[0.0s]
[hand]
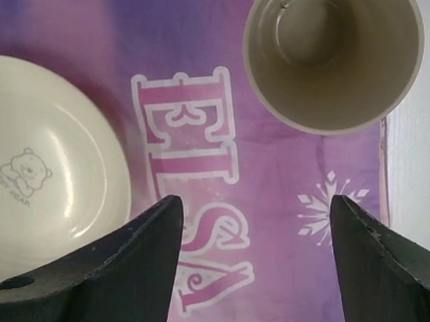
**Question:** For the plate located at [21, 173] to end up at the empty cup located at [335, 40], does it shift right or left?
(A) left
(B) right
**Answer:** B

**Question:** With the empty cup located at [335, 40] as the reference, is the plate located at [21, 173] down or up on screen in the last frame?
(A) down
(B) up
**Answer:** A

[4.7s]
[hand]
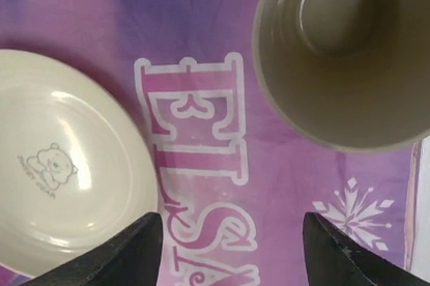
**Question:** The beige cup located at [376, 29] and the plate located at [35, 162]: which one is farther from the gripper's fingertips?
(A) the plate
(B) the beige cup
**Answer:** A

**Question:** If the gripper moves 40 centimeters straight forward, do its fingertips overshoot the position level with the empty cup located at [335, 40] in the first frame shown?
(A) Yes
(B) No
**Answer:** A

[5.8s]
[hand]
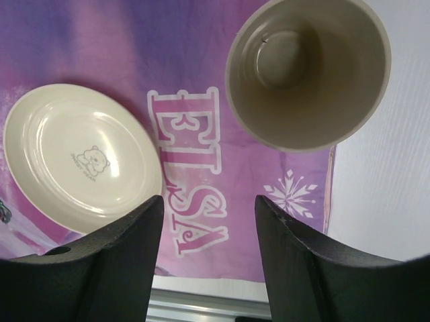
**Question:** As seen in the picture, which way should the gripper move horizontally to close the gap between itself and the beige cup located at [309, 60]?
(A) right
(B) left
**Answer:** A

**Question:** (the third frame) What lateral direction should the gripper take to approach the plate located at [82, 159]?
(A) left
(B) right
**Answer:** A

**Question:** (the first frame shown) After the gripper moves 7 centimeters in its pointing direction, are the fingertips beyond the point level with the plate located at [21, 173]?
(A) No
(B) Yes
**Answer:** A

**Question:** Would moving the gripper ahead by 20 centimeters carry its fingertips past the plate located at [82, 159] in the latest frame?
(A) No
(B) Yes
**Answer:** B

